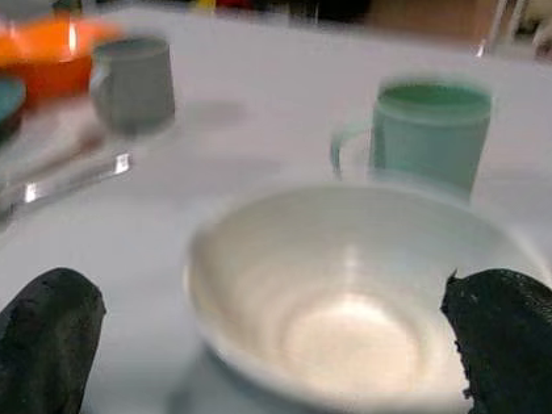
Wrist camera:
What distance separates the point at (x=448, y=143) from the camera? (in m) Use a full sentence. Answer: In camera coordinates, the point at (x=448, y=143) has a depth of 0.339 m.
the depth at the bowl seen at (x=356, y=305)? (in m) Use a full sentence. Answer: The bowl seen at (x=356, y=305) appears at a camera distance of 0.287 m.
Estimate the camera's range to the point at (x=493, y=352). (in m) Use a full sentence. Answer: The estimated depth of the point at (x=493, y=352) from the camera is 0.083 m.
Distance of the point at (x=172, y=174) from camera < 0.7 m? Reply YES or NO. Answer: YES
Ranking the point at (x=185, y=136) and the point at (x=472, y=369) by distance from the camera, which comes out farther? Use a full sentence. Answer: Checking the point at (x=185, y=136) against the point at (x=472, y=369), the farther from the camera turns out to be the point at (x=185, y=136).
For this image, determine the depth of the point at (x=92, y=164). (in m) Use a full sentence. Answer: The point at (x=92, y=164) has a depth from the camera of 0.449 m.
